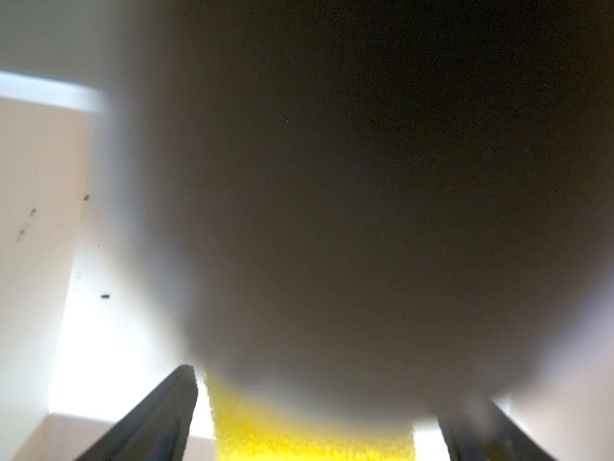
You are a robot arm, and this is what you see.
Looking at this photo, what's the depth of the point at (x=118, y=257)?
0.111 meters
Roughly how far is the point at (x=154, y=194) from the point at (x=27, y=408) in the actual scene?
0.086 meters
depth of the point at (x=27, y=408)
0.108 meters
